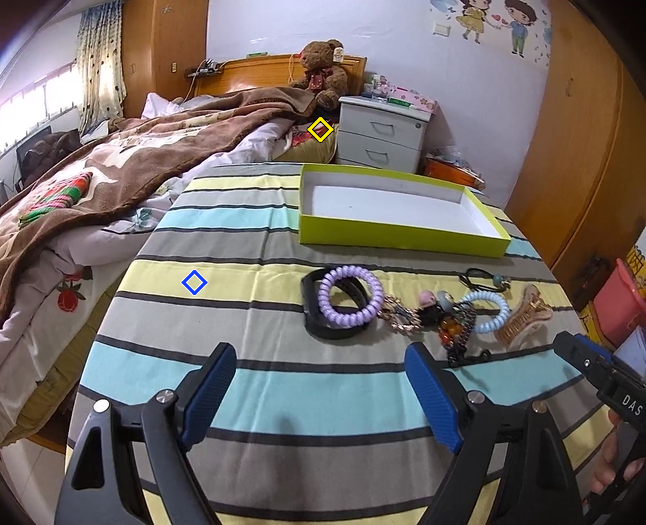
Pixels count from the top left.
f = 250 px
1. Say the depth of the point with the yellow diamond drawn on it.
Roughly 0.986 m.
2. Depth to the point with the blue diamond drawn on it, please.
Roughly 0.208 m.
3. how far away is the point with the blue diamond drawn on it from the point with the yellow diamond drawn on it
1.037 m or so.
